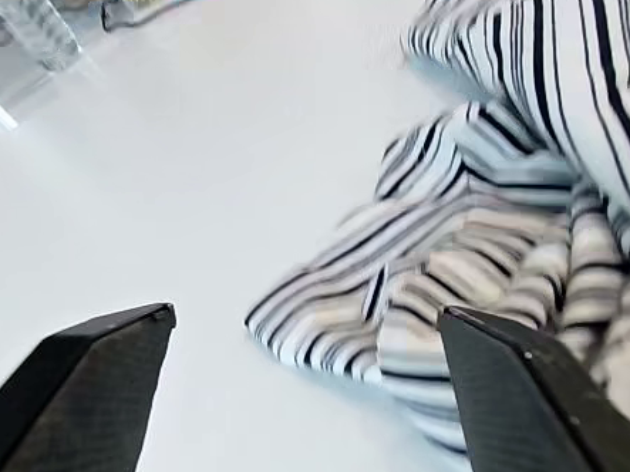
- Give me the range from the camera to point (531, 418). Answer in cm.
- roughly 5.9 cm
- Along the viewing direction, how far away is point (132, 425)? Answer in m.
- roughly 0.078 m
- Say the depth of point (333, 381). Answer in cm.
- roughly 16.7 cm
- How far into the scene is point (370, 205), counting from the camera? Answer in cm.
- roughly 22.5 cm
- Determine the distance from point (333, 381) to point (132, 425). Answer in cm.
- roughly 10.1 cm
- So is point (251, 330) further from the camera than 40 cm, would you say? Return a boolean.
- false
